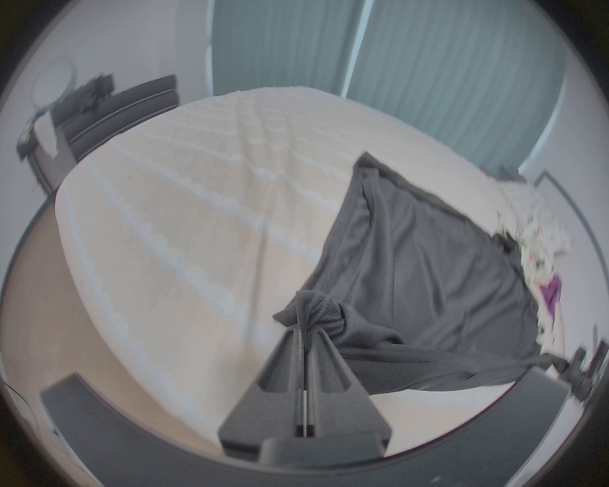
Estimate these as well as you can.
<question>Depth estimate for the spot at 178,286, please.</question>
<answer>4.4 in</answer>
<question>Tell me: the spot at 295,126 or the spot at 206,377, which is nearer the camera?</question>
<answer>The spot at 206,377</answer>
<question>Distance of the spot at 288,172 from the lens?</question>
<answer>8.4 in</answer>
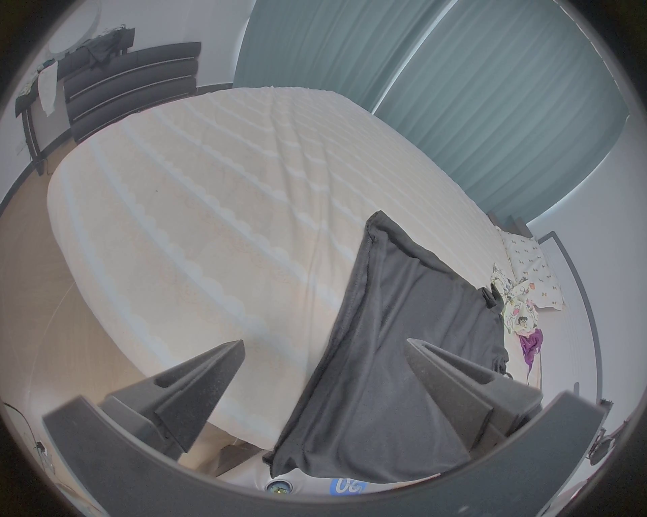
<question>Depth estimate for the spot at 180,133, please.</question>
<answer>8.9 in</answer>
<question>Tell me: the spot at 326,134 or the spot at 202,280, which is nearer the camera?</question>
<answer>The spot at 202,280</answer>
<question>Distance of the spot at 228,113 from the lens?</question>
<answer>12.1 in</answer>
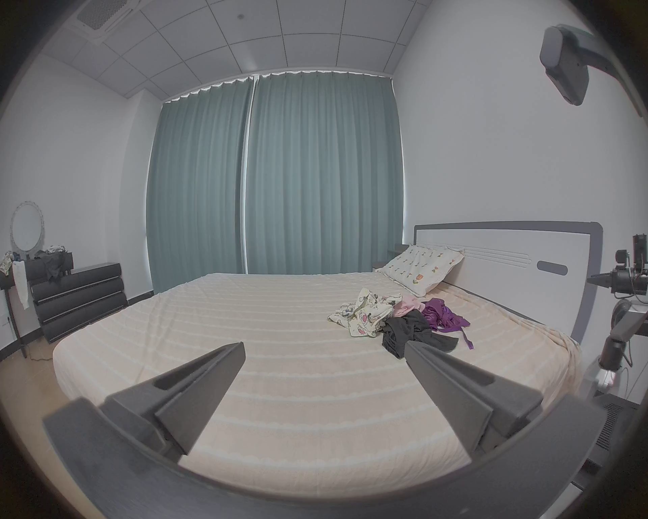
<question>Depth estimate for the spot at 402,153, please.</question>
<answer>67.9 in</answer>
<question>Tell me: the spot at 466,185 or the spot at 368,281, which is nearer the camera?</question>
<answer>The spot at 466,185</answer>
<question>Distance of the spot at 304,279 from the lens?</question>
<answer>55.5 in</answer>
